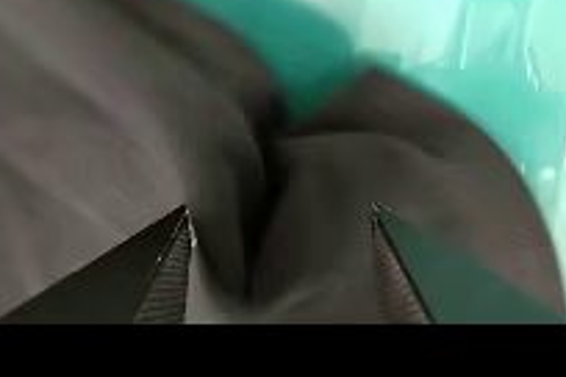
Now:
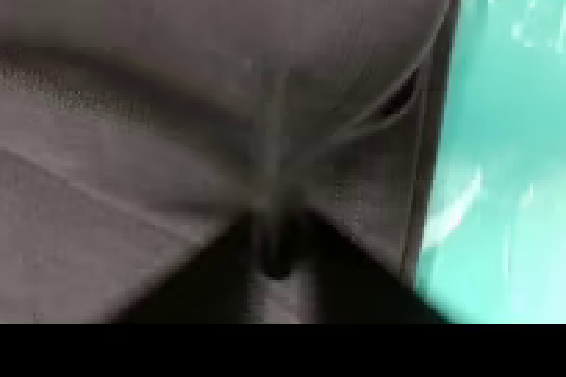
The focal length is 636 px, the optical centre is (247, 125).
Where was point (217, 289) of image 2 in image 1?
on the gripper
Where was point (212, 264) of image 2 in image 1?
on the gripper
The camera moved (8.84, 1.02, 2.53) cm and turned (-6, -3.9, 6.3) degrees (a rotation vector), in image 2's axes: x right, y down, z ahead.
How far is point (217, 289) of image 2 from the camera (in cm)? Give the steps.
Same point in image 1: it moves with the camera, so can't triangulate
Estimated depth ~ 11.5 cm
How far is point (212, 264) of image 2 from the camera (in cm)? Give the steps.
Same point in image 1: it moves with the camera, so can't triangulate
Estimated depth ~ 12.6 cm
